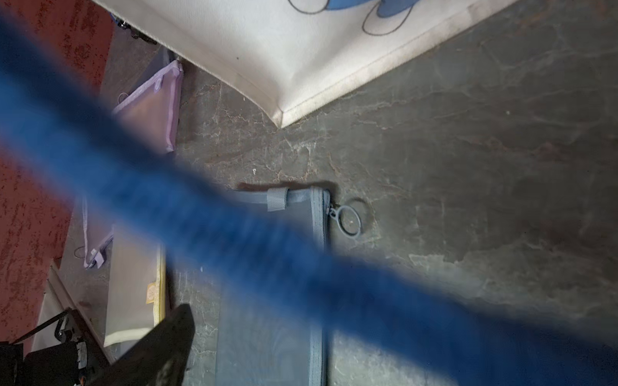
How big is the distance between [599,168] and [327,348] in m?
0.189

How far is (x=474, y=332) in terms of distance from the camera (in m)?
0.085

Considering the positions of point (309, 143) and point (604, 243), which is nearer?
point (604, 243)

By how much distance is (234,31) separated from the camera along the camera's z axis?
157mm

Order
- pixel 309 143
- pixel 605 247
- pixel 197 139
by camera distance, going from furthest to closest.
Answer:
1. pixel 197 139
2. pixel 309 143
3. pixel 605 247

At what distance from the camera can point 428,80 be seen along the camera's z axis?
170 mm

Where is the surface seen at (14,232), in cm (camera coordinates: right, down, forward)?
(-62.3, 7.6, 56.5)

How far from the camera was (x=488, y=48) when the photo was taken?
151 mm

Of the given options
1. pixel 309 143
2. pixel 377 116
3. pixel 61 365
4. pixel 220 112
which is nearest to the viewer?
pixel 377 116

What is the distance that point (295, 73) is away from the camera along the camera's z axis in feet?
0.647

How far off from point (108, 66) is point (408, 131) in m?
0.668

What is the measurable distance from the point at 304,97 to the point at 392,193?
10.9 cm

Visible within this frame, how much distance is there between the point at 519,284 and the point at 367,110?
13.6cm

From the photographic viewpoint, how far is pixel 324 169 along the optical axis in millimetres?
213

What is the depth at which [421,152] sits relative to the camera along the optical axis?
16.9 centimetres

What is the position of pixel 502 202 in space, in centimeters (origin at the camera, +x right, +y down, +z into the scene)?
(10.8, 0.5, 14.3)

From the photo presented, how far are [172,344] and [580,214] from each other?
185 millimetres

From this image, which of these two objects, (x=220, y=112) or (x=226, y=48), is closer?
(x=226, y=48)

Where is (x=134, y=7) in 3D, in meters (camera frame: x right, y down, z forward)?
(-0.090, -0.090, 0.130)

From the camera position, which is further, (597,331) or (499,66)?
(499,66)

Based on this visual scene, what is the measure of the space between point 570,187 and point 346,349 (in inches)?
6.37

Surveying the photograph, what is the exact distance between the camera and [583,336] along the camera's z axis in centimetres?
12.2

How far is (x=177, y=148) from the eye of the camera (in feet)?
1.155
